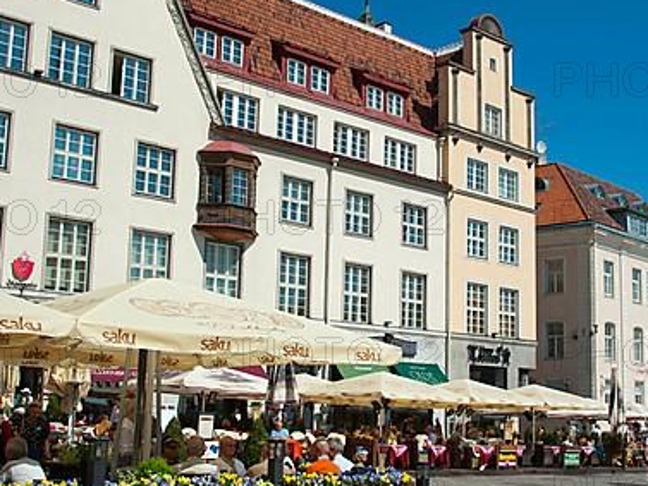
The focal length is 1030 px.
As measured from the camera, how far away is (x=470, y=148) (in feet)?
137

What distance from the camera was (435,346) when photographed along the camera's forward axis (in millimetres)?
39291

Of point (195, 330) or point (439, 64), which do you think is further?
point (439, 64)

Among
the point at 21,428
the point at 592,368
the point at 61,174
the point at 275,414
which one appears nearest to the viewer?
the point at 21,428

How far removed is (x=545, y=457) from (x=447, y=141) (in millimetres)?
13962

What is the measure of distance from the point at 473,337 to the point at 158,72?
16525 millimetres

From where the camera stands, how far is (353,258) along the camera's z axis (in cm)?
3687

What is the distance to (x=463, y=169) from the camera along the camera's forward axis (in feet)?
136

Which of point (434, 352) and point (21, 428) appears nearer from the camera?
point (21, 428)

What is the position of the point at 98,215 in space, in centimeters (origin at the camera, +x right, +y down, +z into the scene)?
(-646, -79, 3014)

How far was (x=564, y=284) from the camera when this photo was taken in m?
50.0

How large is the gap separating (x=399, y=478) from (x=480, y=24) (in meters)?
35.1

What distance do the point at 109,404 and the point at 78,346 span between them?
18.5 metres

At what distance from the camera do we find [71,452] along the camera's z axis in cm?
1277

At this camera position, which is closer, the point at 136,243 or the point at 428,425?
the point at 136,243

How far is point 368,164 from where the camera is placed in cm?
3769

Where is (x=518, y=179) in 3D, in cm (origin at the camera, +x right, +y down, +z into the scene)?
(826, -271, 4372)

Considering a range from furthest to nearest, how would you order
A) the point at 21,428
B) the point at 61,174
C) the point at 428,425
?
the point at 428,425
the point at 61,174
the point at 21,428

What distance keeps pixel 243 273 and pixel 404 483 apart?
2283 centimetres

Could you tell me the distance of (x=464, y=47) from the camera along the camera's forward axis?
4333cm

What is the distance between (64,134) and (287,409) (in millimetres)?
10843

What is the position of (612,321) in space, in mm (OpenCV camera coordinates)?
(14115, 3862, 49887)

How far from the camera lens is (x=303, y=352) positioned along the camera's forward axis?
11.9 m
